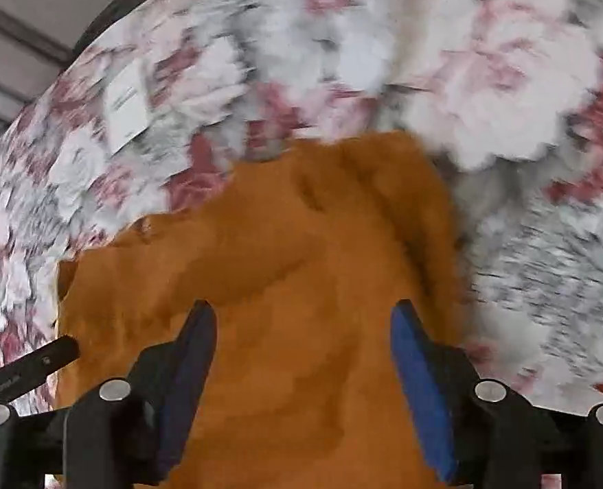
Is the surface at (474, 51) further back in the scene than the surface at (522, 256)? Reply YES or NO.

YES.

From where this photo was taken, how far away is the surface at (110, 274)? Round it.

28 centimeters.

Estimate how far from the lens the surface at (560, 36) is. Round it.

15 centimeters.

Given the surface at (512, 108) and the surface at (548, 348), return the one closer to the camera.

The surface at (548, 348).

Tell me the distance from the camera to the surface at (347, 117). Round it.

21 centimeters.

Kindly provide the distance between the surface at (347, 117) and the surface at (522, 256). Round it.

11 centimeters.

Estimate the true distance between the surface at (512, 108) and the surface at (110, 274). Round it.

27 centimeters.

